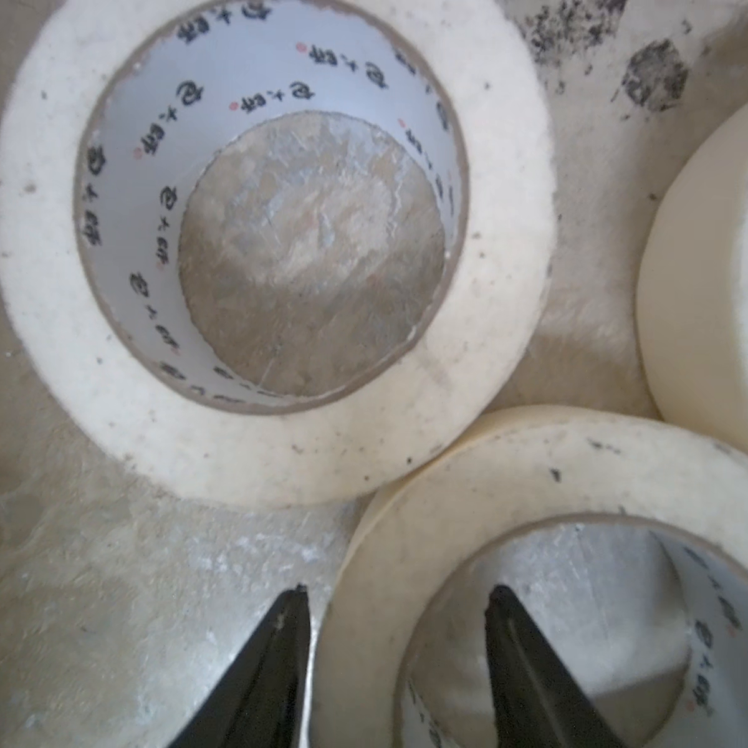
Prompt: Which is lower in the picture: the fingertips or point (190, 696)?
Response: Point (190, 696).

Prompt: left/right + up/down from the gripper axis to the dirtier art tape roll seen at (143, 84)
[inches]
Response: 2.1 in to the left / 3.9 in up.

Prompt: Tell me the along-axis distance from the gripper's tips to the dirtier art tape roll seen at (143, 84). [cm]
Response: 4.1 cm.

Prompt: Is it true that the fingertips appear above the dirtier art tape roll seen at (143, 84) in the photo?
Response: No.

